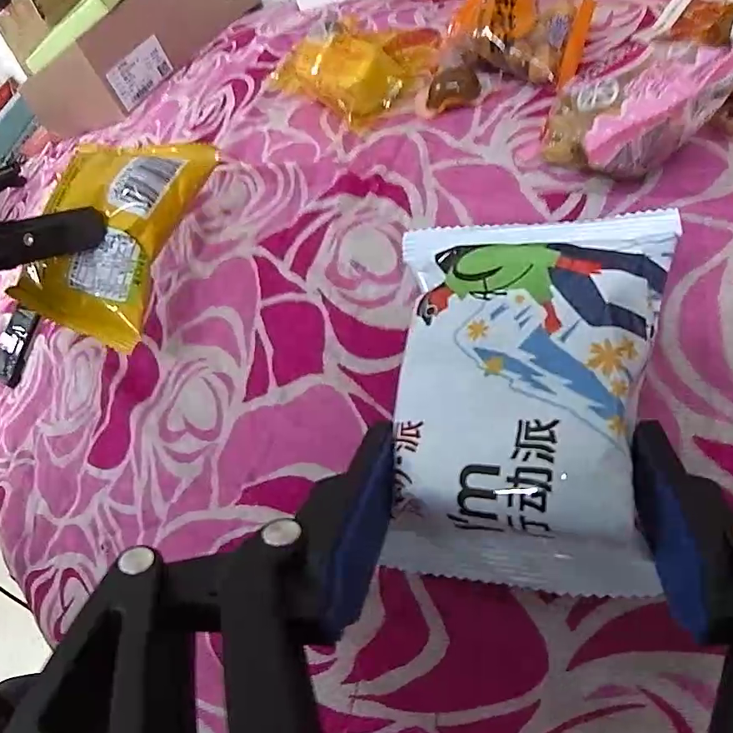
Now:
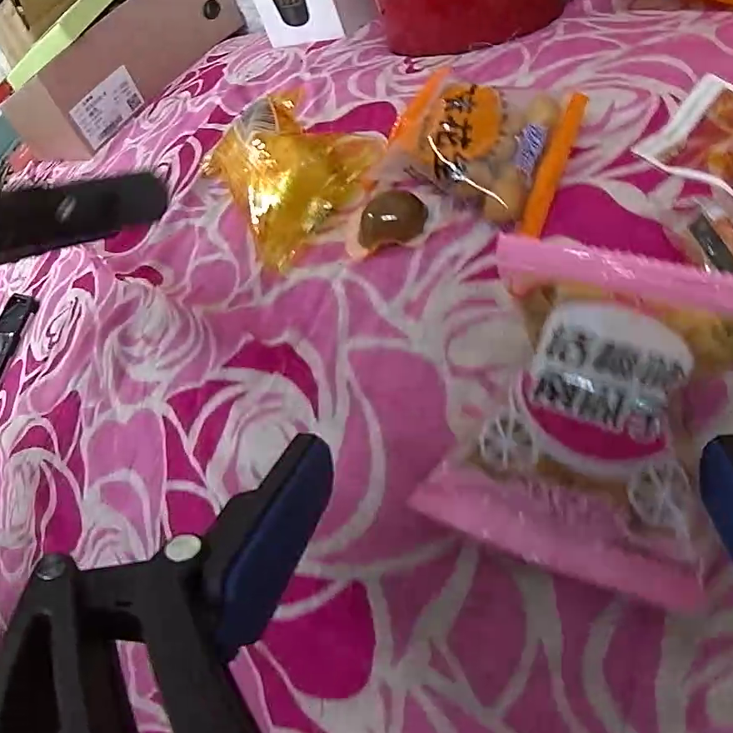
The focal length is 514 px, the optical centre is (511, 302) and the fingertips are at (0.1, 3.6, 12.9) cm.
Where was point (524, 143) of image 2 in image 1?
[554, 28]
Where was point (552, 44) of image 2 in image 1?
out of view
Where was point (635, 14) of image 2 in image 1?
out of view
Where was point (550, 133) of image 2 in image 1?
[571, 23]
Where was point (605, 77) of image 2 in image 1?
out of view
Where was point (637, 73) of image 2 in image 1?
out of view
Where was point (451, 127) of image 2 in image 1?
[501, 15]
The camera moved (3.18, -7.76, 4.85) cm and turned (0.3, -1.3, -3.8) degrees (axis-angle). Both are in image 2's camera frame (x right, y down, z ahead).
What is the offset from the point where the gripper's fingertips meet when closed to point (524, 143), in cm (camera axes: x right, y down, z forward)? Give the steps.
In image 1: (554, 28)
Lens distortion: too large to triangulate
Depth by eye: about 19.1 cm
Right of the camera: about 0.5 cm
Down from the camera: about -6.1 cm
Offset = (right, down, depth) - fingertips = (0.5, -6.1, 19.1) - (0.1, 3.6, 12.9) = (0.4, -9.7, 6.2) cm
If I closed now, would that point be between the fingertips? no
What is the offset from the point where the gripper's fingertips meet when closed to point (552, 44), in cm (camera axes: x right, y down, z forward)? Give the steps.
In image 1: out of view, so can't triangulate
Depth by eye: about 26.7 cm
Right of the camera: about 2.4 cm
Down from the camera: about -14.8 cm
Offset = (right, down, depth) - fingertips = (2.4, -14.8, 26.7) - (0.1, 3.6, 12.9) = (2.3, -18.4, 13.8) cm
If I closed now, would that point be between the fingertips? no
